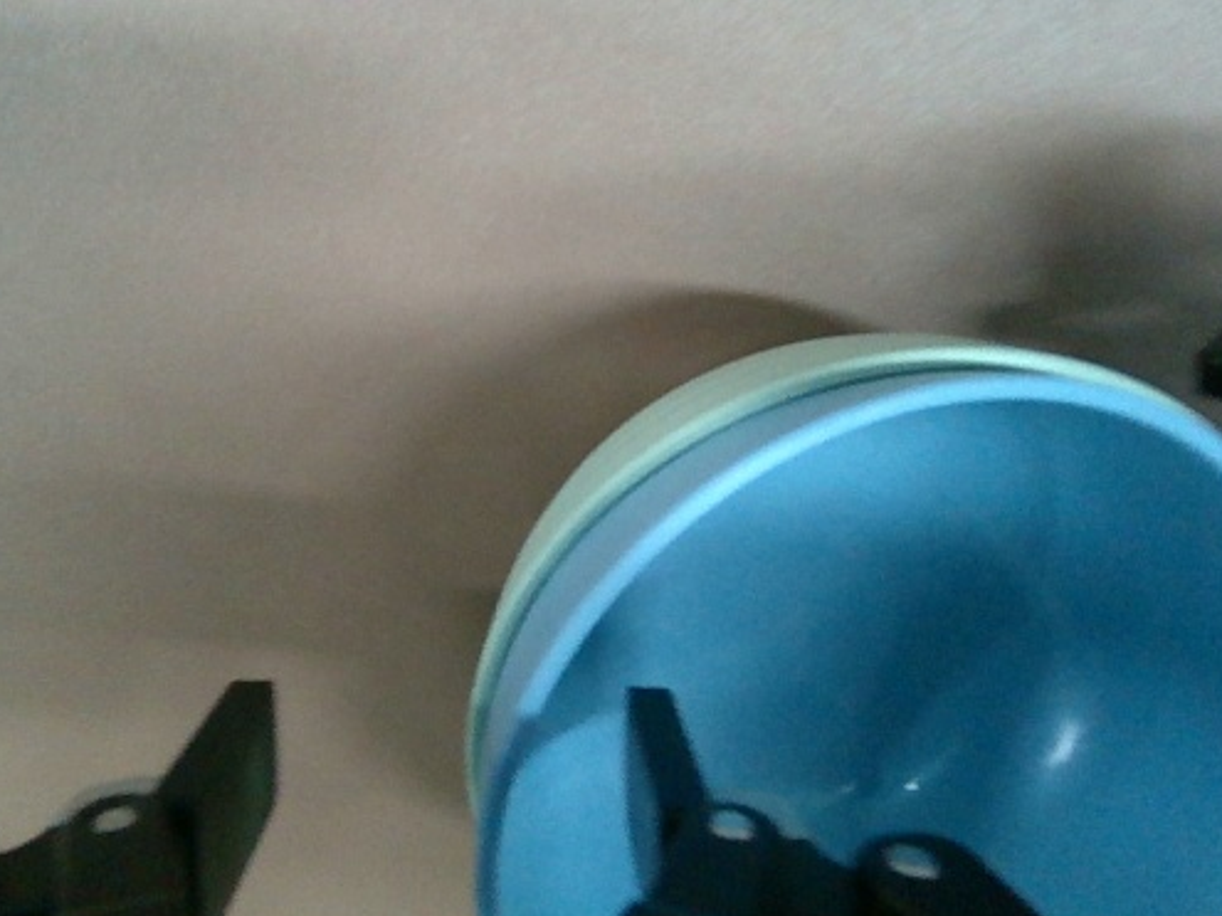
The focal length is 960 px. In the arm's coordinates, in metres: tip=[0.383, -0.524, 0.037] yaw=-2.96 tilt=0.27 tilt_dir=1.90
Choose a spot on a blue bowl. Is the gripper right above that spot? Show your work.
Blue bowl: at (976, 608)
Spot straight below the gripper: (452, 625)
Error right in the picture ≈ 0.106 m
Error up in the picture ≈ 0.008 m
Picture right, in the arm's axes = (cos(yaw), sin(yaw)) = (cos(-2.96), sin(-2.96)) = (-0.984, -0.181)
Picture up, in the arm's axes = (-sin(yaw), cos(yaw)) = (0.181, -0.984)
Move = error right * picture right + error up * picture up = 0.106 * (-0.984, -0.181) + 0.008 * (0.181, -0.984) = (-0.103, -0.027) m
Target = tip + move = (0.383, -0.524) + (-0.103, -0.027) = (0.280, -0.551) m
Distance to move = sqrt((-0.103)^2 + (-0.027)^2) = 0.106 m
Lined up (within 0.02 m)? 0.106 >= 0.02, so no
